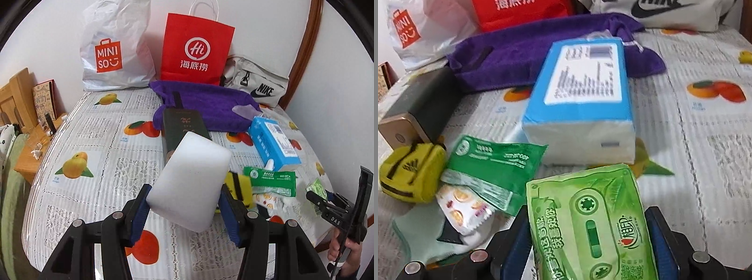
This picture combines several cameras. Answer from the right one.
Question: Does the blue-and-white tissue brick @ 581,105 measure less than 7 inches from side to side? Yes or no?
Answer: yes

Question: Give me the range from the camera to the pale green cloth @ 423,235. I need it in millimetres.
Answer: approximately 170 millimetres

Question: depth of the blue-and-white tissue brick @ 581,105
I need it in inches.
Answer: approximately 7.2 inches

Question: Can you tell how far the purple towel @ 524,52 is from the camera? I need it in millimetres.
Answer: approximately 406 millimetres

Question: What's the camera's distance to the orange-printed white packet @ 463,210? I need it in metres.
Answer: approximately 0.171 metres

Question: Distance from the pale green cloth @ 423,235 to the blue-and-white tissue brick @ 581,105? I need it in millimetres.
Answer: approximately 190 millimetres

